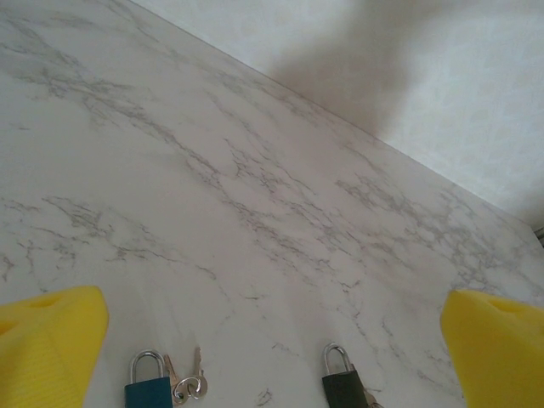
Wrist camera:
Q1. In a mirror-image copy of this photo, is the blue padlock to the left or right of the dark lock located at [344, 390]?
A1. right

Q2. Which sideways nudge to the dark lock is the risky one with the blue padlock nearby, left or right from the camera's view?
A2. left

